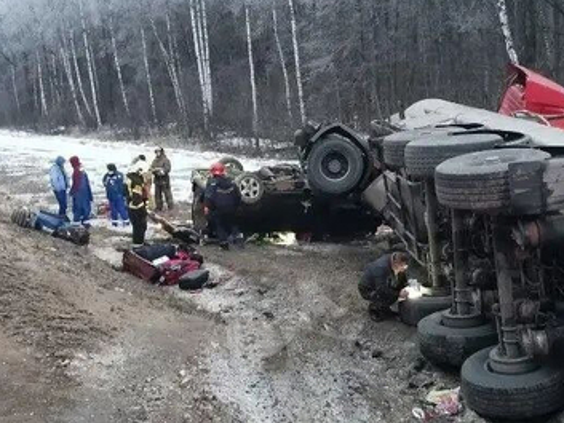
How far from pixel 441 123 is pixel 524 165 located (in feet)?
11.9

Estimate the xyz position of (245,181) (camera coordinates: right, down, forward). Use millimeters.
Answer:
(-490, -408, 11146)

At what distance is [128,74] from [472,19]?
29661 mm

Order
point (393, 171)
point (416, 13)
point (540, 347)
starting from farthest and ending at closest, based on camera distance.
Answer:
point (416, 13) > point (393, 171) > point (540, 347)

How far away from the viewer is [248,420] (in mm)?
5383

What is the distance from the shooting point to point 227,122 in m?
29.4

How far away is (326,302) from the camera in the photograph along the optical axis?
8.41 metres

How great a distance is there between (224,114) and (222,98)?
3.04 m

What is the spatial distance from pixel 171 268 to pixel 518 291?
17.3ft

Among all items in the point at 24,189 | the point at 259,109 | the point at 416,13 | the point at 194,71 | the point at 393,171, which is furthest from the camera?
the point at 194,71

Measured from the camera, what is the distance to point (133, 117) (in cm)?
3804

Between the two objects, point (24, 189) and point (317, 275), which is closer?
point (317, 275)

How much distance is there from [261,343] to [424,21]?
60.0 ft

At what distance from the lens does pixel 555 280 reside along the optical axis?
5.30m

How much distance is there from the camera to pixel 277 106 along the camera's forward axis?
28.2 m

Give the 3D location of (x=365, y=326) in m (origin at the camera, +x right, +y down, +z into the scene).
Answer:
(0.77, 1.07, 7.59)

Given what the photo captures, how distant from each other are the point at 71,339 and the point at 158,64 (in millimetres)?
37053

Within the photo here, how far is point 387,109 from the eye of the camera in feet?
76.7

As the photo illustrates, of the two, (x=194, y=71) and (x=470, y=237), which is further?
(x=194, y=71)

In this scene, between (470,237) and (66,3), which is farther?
(66,3)

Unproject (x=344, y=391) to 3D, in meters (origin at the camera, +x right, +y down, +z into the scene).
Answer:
(0.46, 1.32, 5.97)

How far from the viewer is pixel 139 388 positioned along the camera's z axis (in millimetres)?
5820

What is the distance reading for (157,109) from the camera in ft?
124
